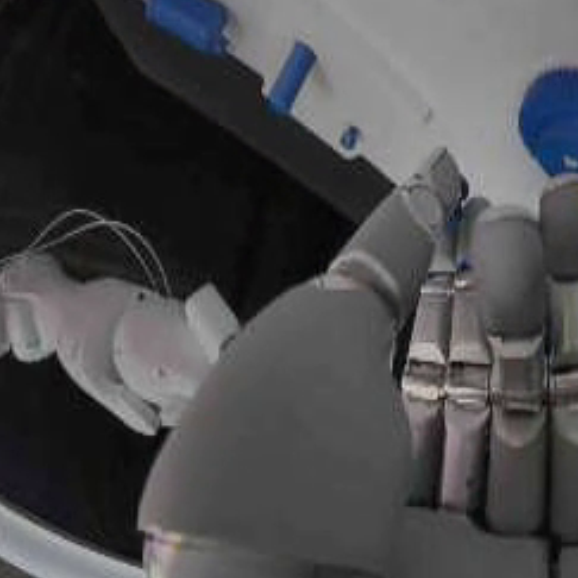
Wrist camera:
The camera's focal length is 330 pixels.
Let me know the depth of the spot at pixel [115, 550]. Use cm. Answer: 151
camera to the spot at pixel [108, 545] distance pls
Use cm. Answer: 149
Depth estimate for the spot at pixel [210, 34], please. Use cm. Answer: 22
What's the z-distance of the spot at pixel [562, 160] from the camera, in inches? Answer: 4
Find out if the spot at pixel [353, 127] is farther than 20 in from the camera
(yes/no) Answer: no
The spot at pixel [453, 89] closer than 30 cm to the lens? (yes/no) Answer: yes
